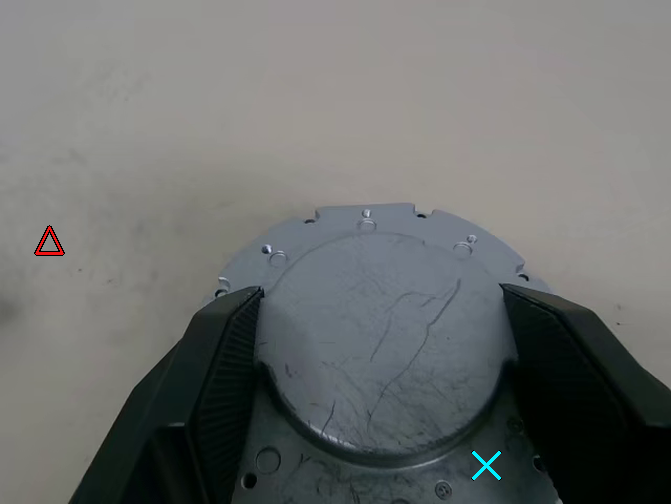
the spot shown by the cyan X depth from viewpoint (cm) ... 7.7
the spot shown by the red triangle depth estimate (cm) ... 16.3
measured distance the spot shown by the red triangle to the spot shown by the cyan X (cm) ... 17.2
